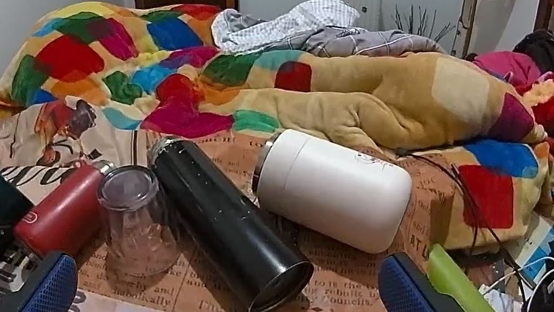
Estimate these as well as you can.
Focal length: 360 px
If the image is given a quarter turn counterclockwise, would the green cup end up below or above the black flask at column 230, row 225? below
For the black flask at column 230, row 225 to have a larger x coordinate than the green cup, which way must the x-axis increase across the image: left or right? right
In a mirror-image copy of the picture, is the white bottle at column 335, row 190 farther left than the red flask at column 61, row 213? yes
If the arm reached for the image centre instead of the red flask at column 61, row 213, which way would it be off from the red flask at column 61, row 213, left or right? right
